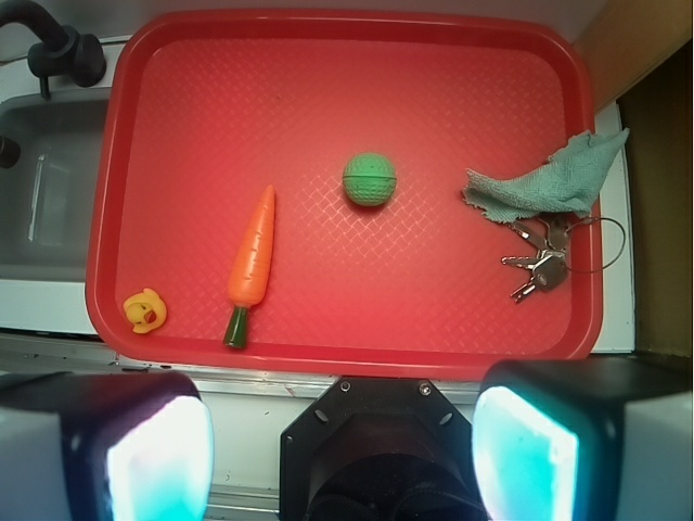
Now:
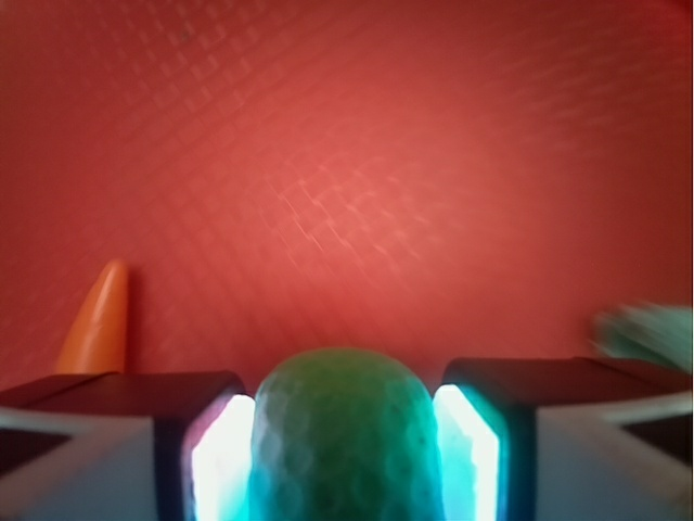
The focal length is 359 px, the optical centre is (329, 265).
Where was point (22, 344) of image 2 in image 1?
[200, 224]
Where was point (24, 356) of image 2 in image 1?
[201, 229]
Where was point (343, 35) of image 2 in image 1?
[333, 77]
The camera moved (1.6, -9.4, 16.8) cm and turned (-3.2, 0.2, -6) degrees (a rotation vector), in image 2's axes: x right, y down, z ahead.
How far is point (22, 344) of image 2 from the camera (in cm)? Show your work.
Same point in image 1: (200, 224)
Lens distortion: too large to triangulate
Depth ≈ 13.1 cm
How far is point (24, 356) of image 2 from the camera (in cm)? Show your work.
Same point in image 1: (201, 229)
Lens distortion: too large to triangulate
Depth ≈ 13.1 cm
